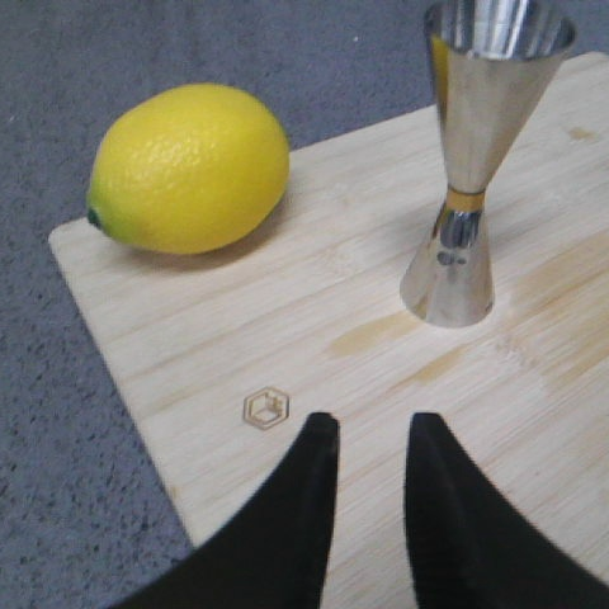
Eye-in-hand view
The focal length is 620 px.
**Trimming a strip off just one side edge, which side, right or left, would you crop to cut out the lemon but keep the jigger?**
Left.

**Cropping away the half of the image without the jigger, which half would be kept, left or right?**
Right.

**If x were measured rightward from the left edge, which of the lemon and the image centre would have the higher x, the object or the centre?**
The centre.

